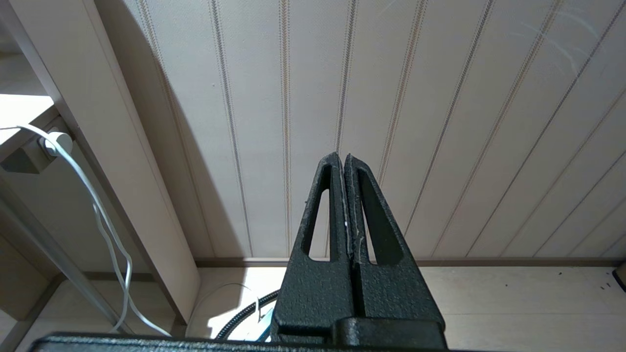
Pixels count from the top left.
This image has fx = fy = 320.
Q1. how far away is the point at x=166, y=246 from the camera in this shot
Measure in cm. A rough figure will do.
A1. It's 80 cm away.

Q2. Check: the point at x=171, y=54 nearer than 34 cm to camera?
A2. no

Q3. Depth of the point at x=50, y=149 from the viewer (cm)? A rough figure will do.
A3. Close to 44 cm.

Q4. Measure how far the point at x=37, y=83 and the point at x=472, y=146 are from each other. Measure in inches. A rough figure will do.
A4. Straight line: 34 in.

